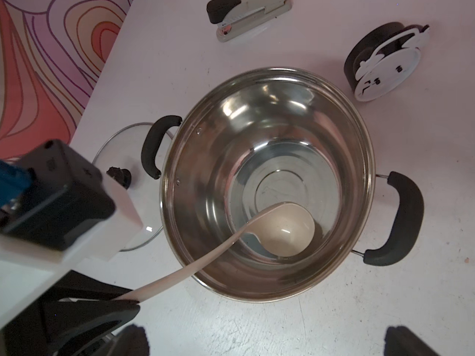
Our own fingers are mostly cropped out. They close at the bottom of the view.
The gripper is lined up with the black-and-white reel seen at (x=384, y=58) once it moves 5.3 inches right and 3.8 inches up.
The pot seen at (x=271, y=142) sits 13.7 inches from the gripper's fingertips.
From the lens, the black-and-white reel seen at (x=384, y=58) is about 11.8 inches away.
